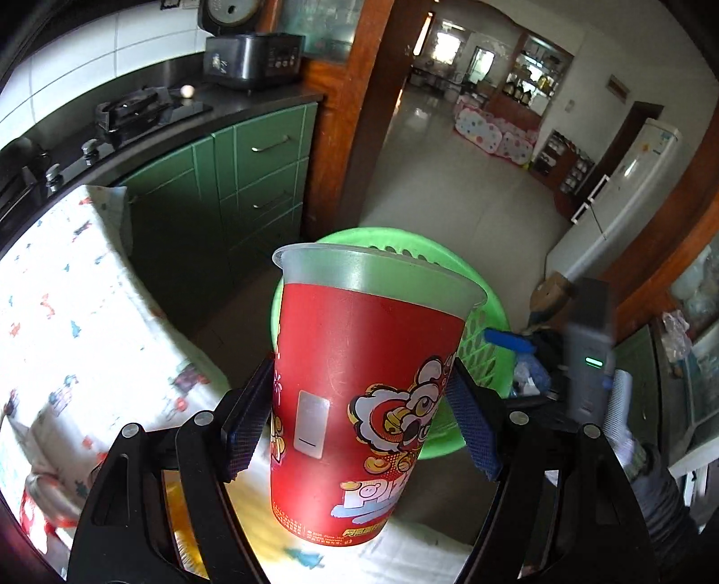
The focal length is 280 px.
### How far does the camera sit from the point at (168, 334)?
7.7 inches

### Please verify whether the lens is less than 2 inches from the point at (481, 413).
No

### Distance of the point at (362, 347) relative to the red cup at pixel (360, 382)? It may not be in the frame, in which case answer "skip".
0.4 inches

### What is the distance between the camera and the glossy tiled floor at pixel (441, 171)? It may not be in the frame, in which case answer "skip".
89.2 inches

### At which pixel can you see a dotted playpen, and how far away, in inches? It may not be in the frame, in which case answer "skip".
(494, 133), 111.5 inches

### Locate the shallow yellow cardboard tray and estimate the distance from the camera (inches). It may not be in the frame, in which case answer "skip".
skip

